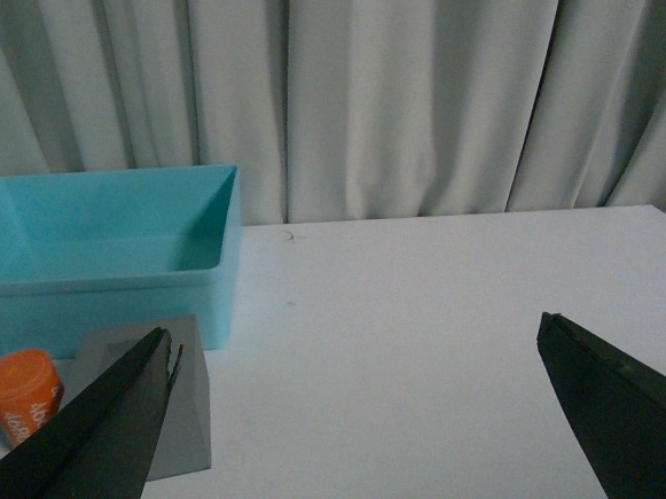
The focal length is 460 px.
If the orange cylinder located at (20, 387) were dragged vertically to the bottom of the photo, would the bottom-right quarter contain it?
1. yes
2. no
2. no
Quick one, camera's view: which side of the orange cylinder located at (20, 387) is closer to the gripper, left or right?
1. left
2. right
2. right
